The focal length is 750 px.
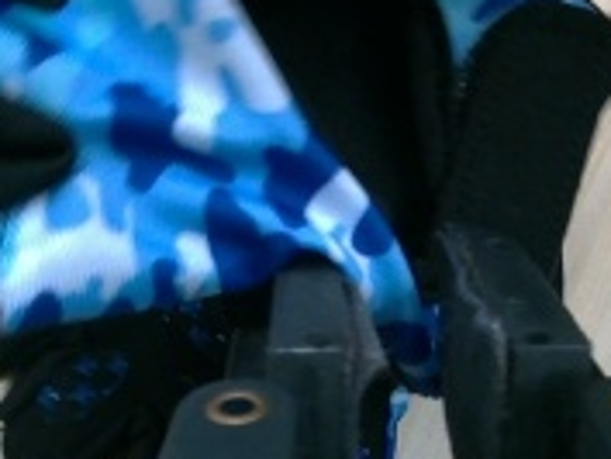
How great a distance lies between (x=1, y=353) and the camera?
0.472ft

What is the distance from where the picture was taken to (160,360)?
13.4 centimetres

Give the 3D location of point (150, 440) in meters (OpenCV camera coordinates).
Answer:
(-0.025, 0.035, 0.123)

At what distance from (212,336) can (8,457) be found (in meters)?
0.042

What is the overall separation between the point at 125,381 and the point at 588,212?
125 millimetres

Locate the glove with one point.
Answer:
[174, 146]

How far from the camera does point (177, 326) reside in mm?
136

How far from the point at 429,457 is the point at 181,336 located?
0.187 feet

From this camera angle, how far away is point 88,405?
127mm

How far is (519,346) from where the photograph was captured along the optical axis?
0.073 m

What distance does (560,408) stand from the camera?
73 mm

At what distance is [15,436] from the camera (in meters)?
0.135

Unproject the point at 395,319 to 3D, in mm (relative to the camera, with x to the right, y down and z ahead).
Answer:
(13, 13, 106)

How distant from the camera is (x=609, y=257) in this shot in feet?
0.607
